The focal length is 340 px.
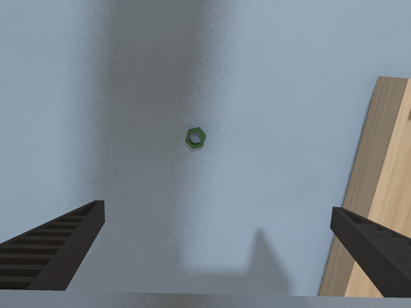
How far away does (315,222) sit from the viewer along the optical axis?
0.251 m

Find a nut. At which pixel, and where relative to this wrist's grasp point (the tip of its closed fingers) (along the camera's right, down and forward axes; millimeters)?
(194, 144), offset (-13, -31, 97)

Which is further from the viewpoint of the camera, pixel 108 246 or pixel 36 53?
pixel 108 246

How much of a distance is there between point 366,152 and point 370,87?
0.139 ft

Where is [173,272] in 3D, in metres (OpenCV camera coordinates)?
(-0.025, 0.093, 0.267)

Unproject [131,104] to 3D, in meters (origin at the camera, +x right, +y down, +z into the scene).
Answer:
(-0.051, -0.034, 0.234)

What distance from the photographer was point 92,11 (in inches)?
8.66

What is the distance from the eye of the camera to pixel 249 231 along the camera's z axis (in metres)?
0.255

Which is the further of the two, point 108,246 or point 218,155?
point 108,246

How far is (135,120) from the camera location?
0.778 ft

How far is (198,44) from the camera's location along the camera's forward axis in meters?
0.222

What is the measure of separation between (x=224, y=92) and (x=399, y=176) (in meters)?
0.134

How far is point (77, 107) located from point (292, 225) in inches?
6.94

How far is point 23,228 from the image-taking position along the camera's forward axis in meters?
0.264

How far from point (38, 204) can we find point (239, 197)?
150 mm

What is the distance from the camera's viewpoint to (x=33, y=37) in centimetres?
22.6

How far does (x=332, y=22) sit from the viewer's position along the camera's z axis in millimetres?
215
